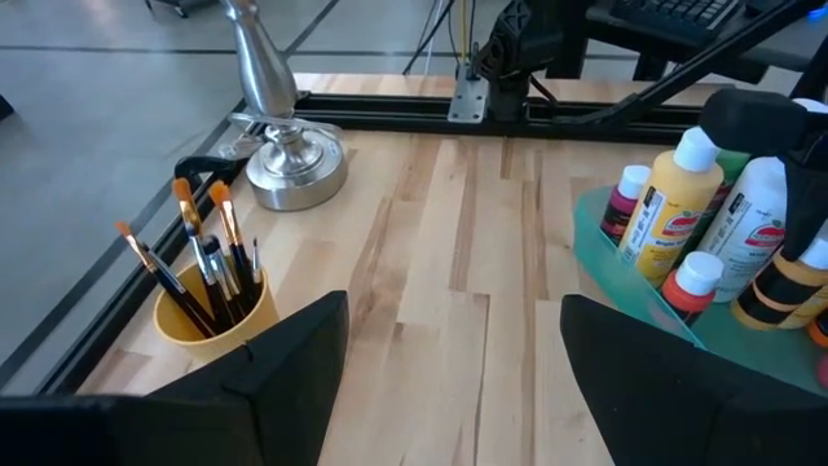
The bin seen at (625, 286), relative to the gripper: left side or right side?
1. right
2. left
-> 1
Lateral shift needed to align the end effector with the yellow cup seen at (212, 304)?
1. 17.6 cm to the right
2. 17.6 cm to the left
-> 2
how much further does the gripper need to advance to be level with the yellow cup seen at (212, 304)
1. 13.2 cm
2. 46.1 cm
3. 20.0 cm
4. 30.4 cm
-> 3
